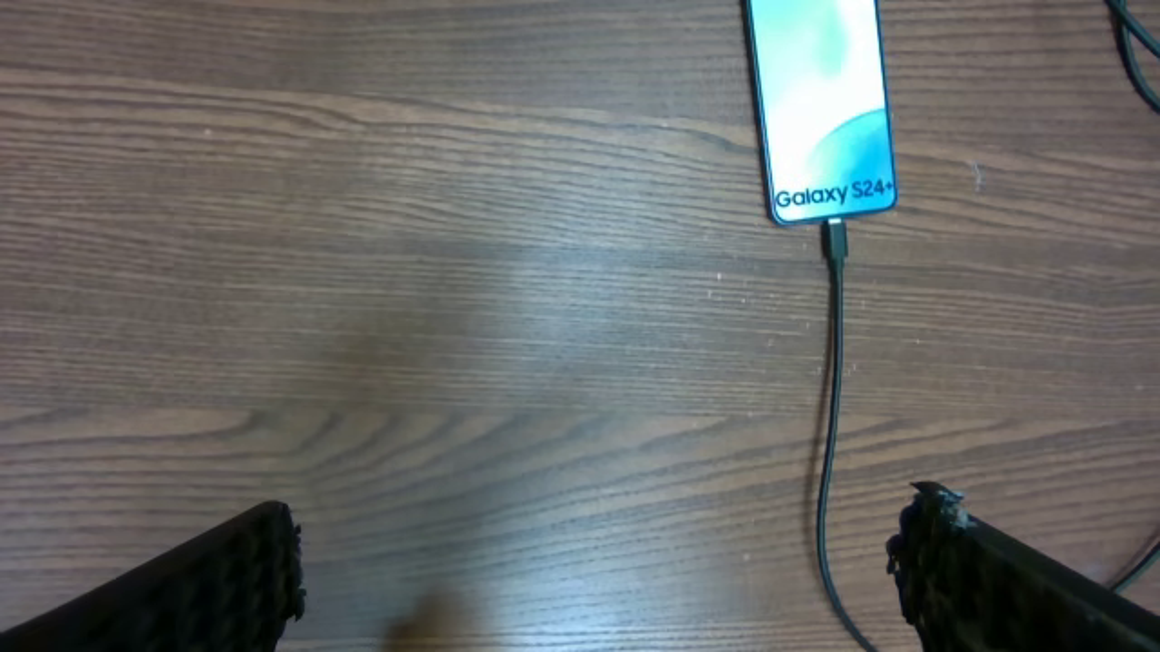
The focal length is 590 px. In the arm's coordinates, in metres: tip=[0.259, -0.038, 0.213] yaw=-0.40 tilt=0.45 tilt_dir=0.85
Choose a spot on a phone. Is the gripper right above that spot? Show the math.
Phone: pixel (820, 109)
Where the gripper would land: (517, 376)
Gap right in the image ≈ 0.165 m
Gap up in the image ≈ 0.148 m
Image right, in the arm's axes = (cos(yaw), sin(yaw)) = (cos(-0.40), sin(-0.40)) = (0.921, -0.389)
Image up, in the arm's axes = (-sin(yaw), cos(yaw)) = (0.389, 0.921)
Move = gap right · image right + gap up · image up = 0.165 · (0.921, -0.389) + 0.148 · (0.389, 0.921) = (0.210, 0.072) m
Goal = tip + move = (0.259, -0.038) + (0.210, 0.072) = (0.469, 0.034) m
Length of the move = √(0.210² + 0.072²) = 0.222 m
Lined up (within 0.02 m)? 0.222 ≥ 0.02, so no
